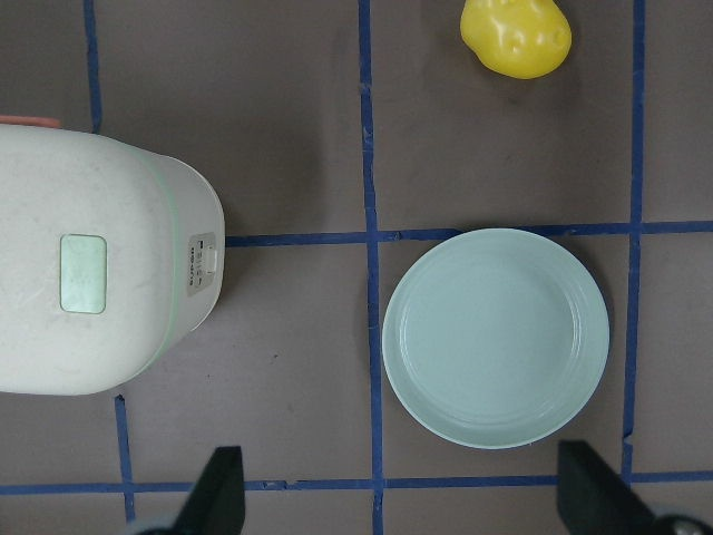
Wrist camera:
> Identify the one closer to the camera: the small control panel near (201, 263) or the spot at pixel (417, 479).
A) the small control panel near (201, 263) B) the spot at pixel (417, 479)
A)
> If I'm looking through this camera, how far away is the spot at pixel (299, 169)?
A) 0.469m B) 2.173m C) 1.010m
A)
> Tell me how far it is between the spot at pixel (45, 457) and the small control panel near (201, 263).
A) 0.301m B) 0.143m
A)
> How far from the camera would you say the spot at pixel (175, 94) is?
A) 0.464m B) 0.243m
A)
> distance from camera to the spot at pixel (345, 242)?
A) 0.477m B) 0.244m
A)
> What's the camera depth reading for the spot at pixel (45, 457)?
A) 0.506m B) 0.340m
A)
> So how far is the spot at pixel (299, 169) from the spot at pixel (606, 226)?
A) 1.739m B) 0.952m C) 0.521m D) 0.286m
D)
